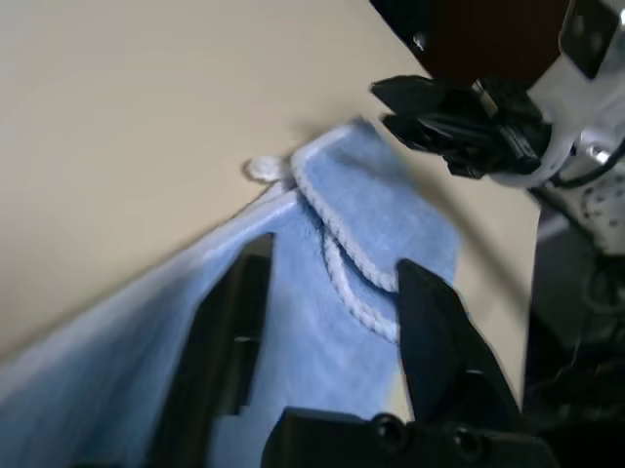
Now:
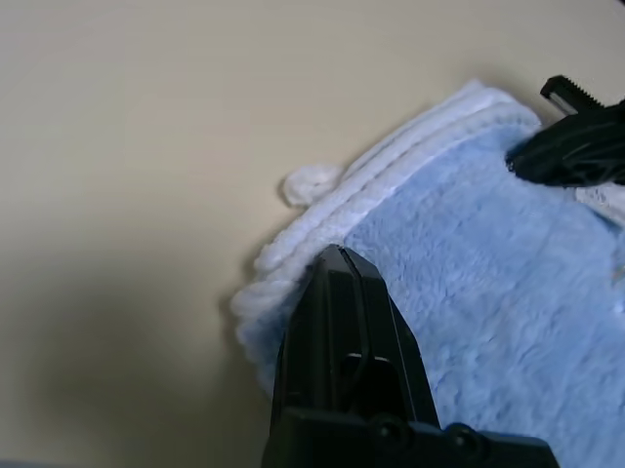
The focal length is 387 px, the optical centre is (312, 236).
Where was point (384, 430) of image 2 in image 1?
on the gripper
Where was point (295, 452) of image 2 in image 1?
on the gripper
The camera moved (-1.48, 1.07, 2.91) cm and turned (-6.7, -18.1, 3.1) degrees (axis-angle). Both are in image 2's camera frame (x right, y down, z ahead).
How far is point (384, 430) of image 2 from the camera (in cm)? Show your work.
Match in image 1: it moves with the camera, so can't triangulate
Estimated depth ≈ 5.7 cm
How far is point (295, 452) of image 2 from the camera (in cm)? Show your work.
Match in image 1: it moves with the camera, so can't triangulate
Estimated depth ≈ 5.2 cm
